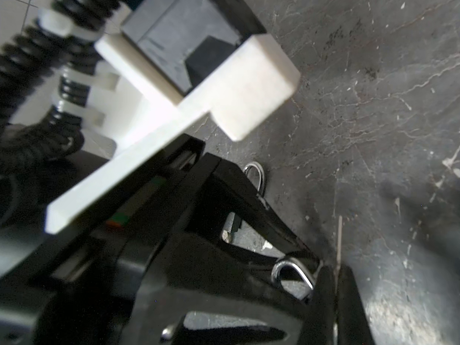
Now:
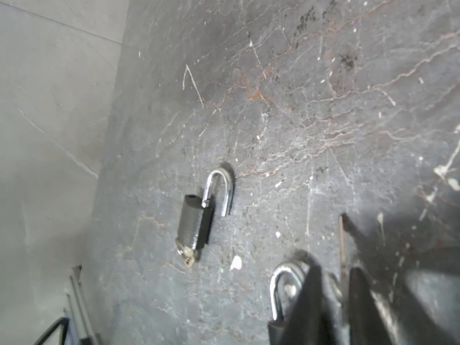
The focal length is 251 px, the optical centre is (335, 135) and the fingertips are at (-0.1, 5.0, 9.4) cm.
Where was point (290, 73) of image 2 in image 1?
[319, 81]
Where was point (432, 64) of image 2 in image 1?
[442, 78]
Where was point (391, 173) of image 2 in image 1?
[406, 164]
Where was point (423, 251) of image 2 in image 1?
[432, 227]
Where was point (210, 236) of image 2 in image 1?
[243, 221]
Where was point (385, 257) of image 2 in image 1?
[401, 233]
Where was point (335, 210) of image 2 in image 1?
[358, 196]
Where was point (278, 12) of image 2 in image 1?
[309, 29]
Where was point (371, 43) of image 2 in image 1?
[391, 59]
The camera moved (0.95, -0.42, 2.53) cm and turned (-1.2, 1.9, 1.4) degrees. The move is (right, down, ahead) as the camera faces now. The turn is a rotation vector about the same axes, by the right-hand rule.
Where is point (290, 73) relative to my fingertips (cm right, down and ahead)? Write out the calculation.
Same point in image 1: (319, 81)
Lens distortion: small
Corrected for the turn = (319, 81) rotated by (1.2, -1.9, -1.4) degrees = (309, 76)
Disparity in x = 309 - 290 = 19 px
Pixels from centre = 309 - 335 = -26 px
Depth = (focal length × move right - pixels from centre × move ahead) / disparity = (251 × 0.95 - (-26) × 2.53) / 19 = (238.45 - (-65.78)) / 19 = 304.23 / 19 = 16.0 cm
Right of the camera ≈ -2.9 cm
Down from the camera ≈ -3.7 cm
From the fingertips = (right, down, depth) - fingertips = (-2.9, -3.7, 16.0) - (-0.1, 5.0, 9.4) = (-2.8, -8.7, 6.6) cm
Between the fingers? no
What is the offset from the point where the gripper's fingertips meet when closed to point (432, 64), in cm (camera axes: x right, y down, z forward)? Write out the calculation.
Same point in image 1: (442, 78)
Lens distortion: small
Corrected for the turn = (442, 78) rotated by (1.2, -1.9, -1.4) degrees = (431, 71)
Disparity in y = 71 - 64 = 7 px, too small to triangulate
Estimated depth ≈ 9.8 cm
Right of the camera ≈ 3.8 cm
Down from the camera ≈ -2.6 cm
From the fingertips = (right, down, depth) - fingertips = (3.8, -2.6, 9.8) - (-0.1, 5.0, 9.4) = (3.9, -7.6, 0.4) cm
Between the fingers? no
